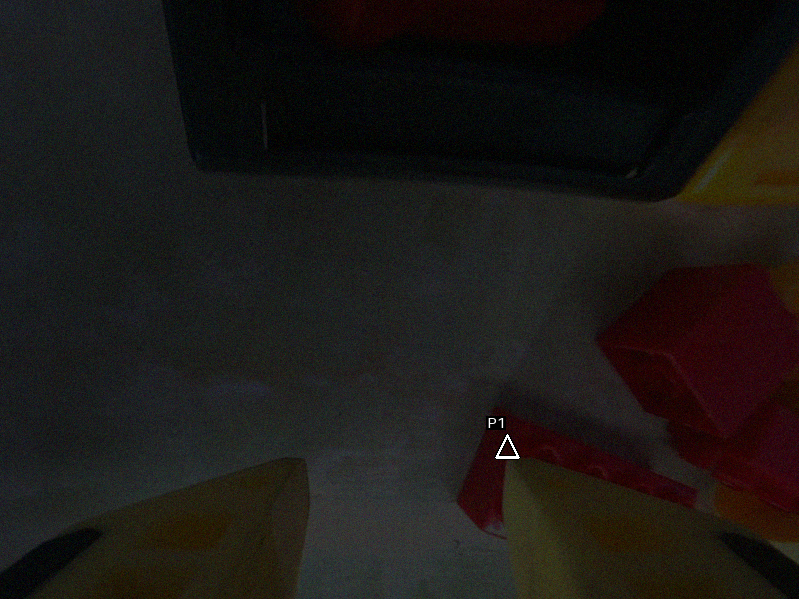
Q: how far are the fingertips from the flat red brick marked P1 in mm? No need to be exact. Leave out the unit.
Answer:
51
